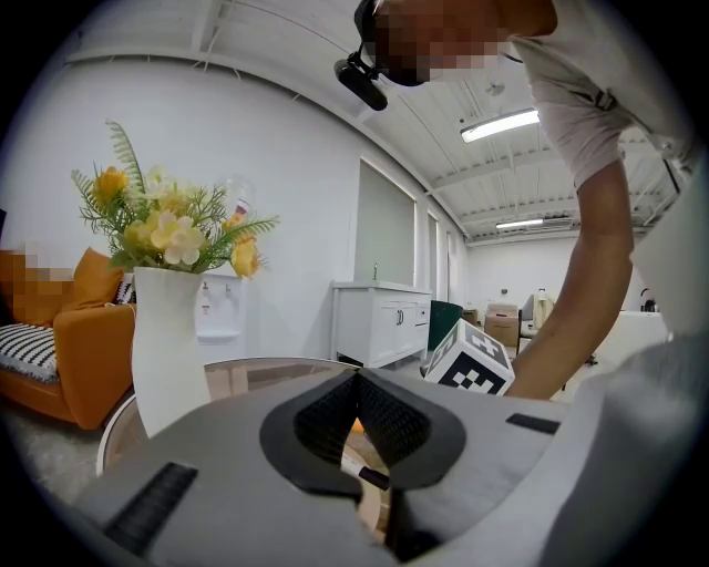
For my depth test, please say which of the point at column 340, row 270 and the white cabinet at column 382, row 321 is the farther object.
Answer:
The point at column 340, row 270.
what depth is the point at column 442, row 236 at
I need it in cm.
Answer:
~331.4 cm.
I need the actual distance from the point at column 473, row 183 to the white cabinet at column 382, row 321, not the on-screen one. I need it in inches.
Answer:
~138.0 in.
